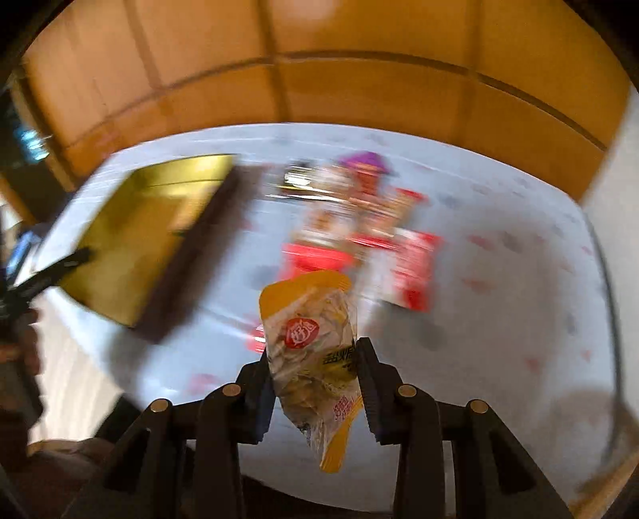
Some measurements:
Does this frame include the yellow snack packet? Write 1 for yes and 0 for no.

1

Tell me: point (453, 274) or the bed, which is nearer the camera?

not in the image

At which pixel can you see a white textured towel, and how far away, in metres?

no white textured towel visible

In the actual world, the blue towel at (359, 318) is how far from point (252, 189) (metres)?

not in frame

